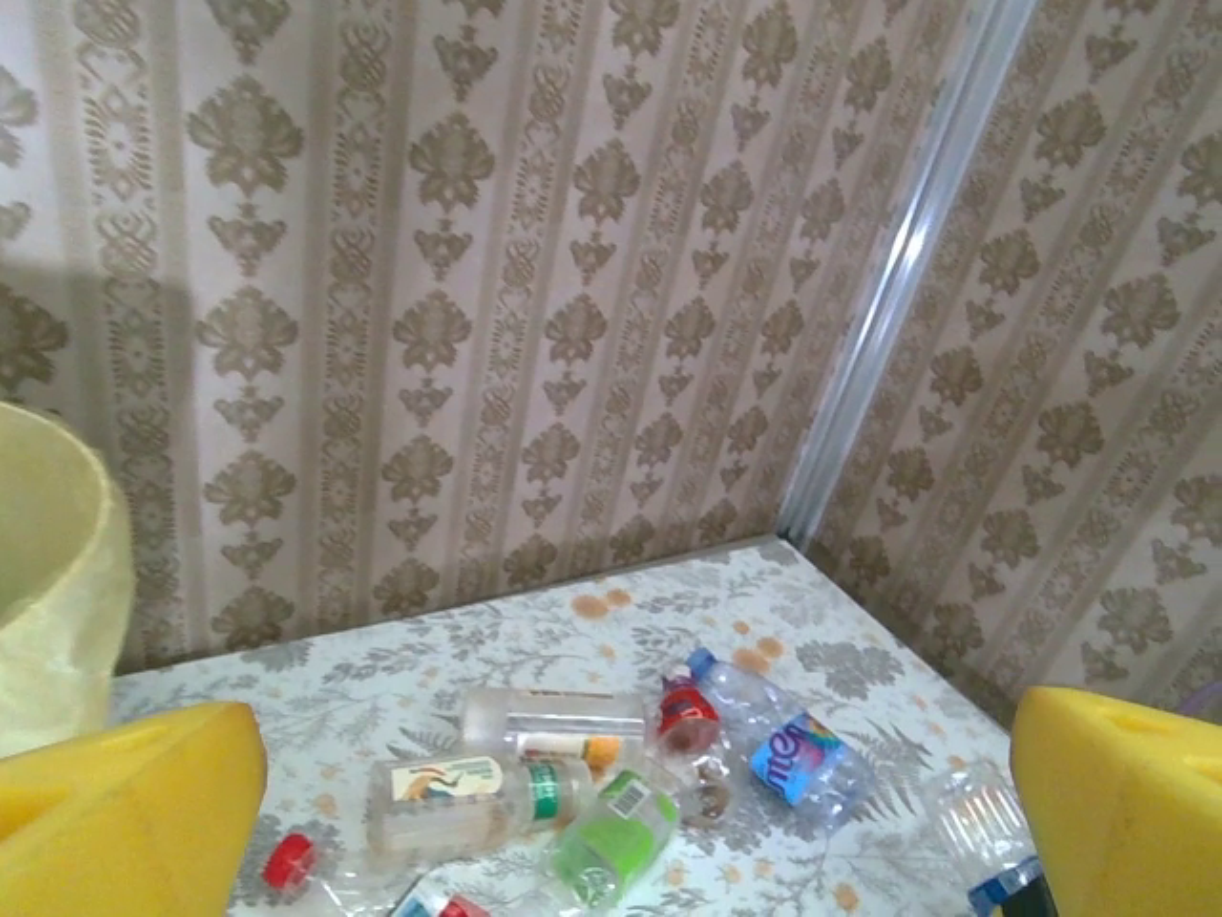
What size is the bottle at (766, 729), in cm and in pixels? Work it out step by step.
True size ≈ 19.0 cm
Endpoints: (688, 661), (855, 807)
Size in pixels = sqrt((855 - 688)^2 + (807 - 661)^2) = 222 px
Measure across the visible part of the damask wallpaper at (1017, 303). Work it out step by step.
True size ≈ 69.2 cm
Endpoints: (1017, 58), (1017, 696)
Size in pixels = 696 - 58 = 638 px
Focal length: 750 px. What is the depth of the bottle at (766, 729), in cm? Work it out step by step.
Distance from the camera = focal length * true size / size in pixels = 750 * 19.0 / 222 = 64.2 cm
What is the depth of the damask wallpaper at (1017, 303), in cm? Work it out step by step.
Distance from the camera = focal length * true size / size in pixels = 750 * 69.2 / 638 = 81.3 cm
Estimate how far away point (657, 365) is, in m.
0.783
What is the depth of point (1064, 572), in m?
0.786
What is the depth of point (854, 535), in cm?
100.6
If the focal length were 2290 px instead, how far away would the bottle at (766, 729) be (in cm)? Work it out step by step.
Distance from the camera = focal length * true size / size in pixels = 2290 * 19.0 / 222 = 196.0 cm
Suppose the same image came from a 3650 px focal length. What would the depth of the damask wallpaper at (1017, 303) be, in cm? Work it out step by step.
Distance from the camera = focal length * true size / size in pixels = 3650 * 69.2 / 638 = 395.9 cm
